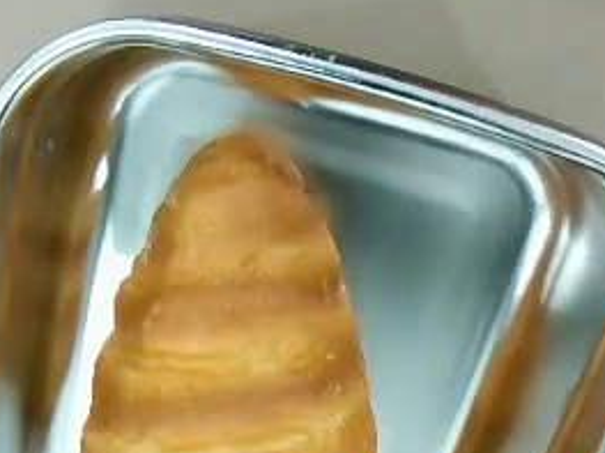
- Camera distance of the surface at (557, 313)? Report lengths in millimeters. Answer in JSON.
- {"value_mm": 179}
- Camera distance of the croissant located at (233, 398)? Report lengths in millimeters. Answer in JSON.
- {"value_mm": 166}
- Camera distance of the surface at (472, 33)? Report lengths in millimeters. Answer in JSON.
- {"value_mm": 180}
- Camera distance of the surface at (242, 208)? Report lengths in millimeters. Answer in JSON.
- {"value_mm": 165}
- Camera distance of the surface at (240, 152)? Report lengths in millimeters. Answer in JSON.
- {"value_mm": 169}
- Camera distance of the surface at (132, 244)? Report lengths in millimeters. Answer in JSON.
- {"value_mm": 193}
